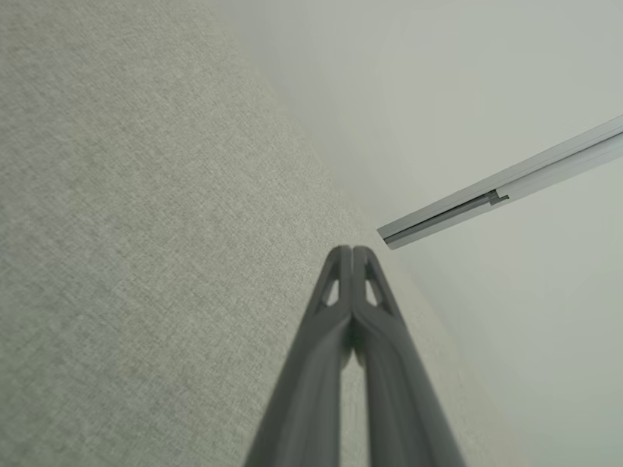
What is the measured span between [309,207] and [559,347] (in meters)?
0.820

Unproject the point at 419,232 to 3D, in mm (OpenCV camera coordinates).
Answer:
(229, -4, 766)

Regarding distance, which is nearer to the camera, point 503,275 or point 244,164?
point 244,164

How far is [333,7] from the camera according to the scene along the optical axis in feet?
1.969

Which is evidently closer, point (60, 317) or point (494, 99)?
point (60, 317)

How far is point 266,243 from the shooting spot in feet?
0.846

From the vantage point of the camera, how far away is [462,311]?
0.839 meters

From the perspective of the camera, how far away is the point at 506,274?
2.479ft

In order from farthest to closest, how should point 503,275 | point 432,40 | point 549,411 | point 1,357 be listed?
point 549,411 > point 503,275 > point 432,40 > point 1,357

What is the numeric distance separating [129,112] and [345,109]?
51.3 cm

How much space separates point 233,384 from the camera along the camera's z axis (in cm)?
19.3

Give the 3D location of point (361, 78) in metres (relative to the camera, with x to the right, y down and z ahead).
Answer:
(0.089, -0.274, 0.641)

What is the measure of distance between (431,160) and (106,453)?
652mm

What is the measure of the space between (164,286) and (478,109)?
0.605m

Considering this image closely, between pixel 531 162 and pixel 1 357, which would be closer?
pixel 1 357

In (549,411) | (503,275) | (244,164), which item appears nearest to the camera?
(244,164)

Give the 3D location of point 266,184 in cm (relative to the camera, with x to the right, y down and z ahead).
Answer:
(-3.3, -3.8, 29.1)

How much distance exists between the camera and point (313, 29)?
624 mm

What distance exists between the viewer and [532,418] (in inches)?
37.31

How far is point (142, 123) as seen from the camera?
0.222 meters

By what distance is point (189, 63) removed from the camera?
0.285 m

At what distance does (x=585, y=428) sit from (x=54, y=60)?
1.292 metres

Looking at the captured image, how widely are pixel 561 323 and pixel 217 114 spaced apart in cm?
85.9
